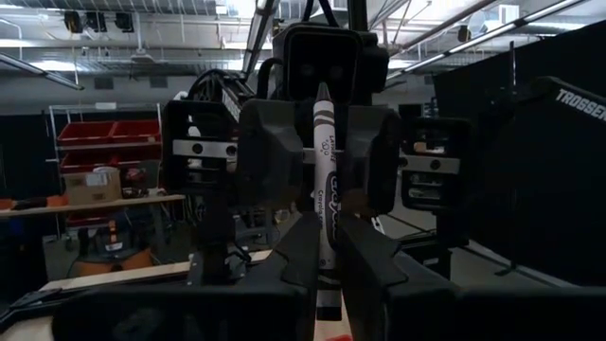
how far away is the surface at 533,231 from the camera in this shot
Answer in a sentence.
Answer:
From the viewpoint of this photo, the surface at 533,231 is 234 cm away.
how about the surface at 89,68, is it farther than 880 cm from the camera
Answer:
No
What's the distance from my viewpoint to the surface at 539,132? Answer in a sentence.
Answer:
The distance from the camera to the surface at 539,132 is 220 cm.
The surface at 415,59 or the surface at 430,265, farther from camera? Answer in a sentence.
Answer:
Given the surface at 415,59 and the surface at 430,265, the farther one from the lens is the surface at 415,59.
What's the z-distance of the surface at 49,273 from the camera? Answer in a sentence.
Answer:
The surface at 49,273 lies at roughly 279 cm from the camera.
